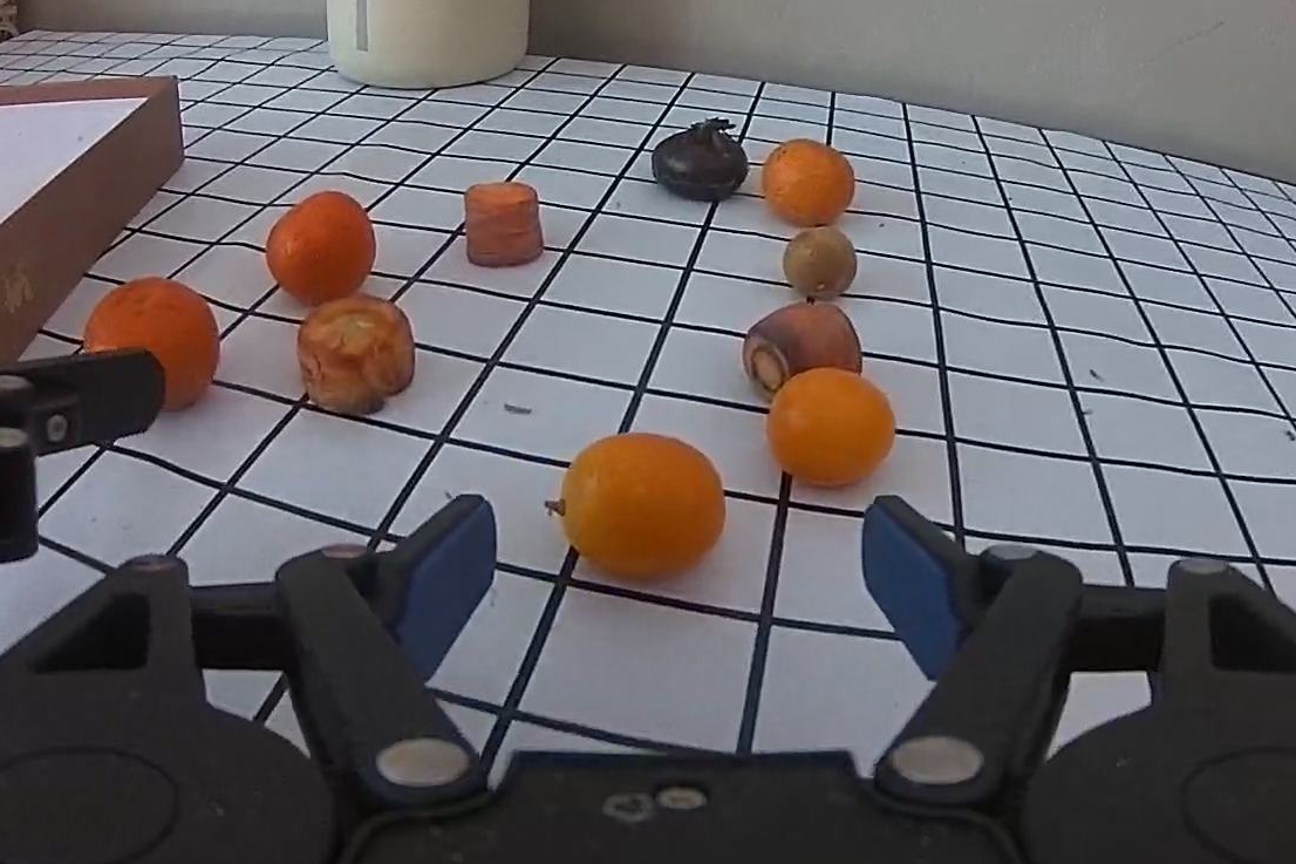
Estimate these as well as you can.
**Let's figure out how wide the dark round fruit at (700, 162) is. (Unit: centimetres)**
Maybe 4.1 cm.

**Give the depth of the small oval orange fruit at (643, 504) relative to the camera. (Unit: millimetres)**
Estimated at 185 mm.

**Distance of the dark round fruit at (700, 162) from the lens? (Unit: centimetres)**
Its depth is about 38.5 cm.

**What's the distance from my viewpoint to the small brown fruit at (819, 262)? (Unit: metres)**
0.310 m from the camera.

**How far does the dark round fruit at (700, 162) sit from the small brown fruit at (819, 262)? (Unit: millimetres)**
About 97 mm apart.

